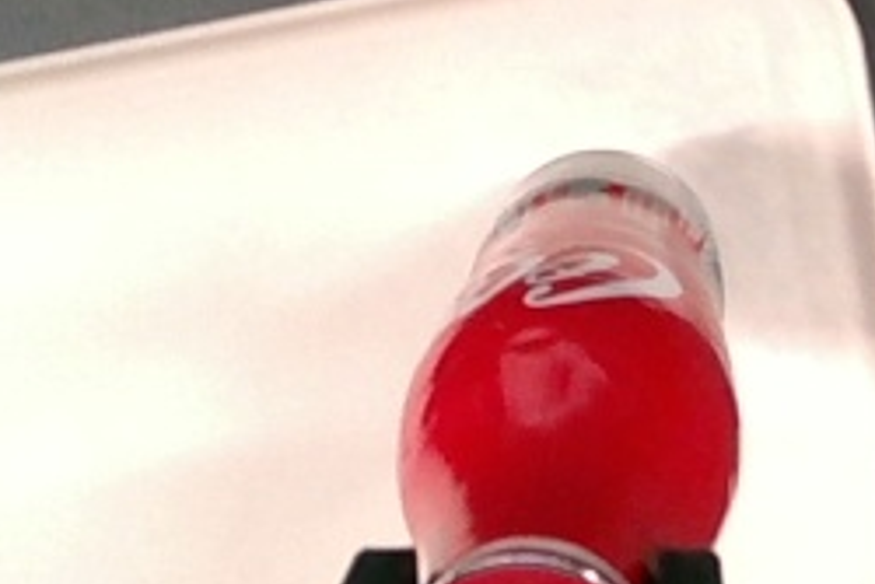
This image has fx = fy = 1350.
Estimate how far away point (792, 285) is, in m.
0.340
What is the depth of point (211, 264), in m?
0.364
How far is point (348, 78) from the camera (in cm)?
35.0
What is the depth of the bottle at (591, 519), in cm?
17.8
